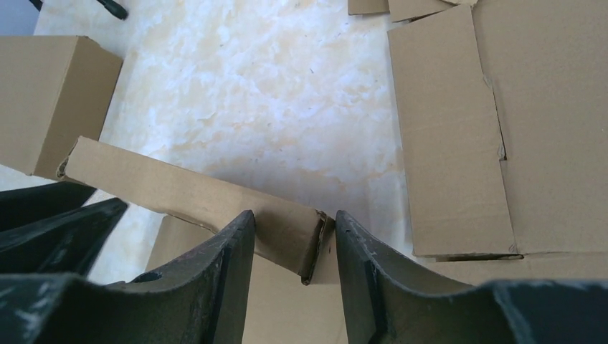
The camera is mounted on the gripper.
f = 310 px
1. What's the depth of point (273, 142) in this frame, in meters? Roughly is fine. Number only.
0.31
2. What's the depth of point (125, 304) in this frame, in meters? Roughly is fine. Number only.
0.04
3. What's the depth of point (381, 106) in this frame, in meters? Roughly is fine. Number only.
0.27
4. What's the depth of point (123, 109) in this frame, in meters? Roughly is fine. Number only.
0.42
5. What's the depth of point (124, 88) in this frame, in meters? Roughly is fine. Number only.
0.42
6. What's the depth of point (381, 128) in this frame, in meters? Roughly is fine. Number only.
0.27
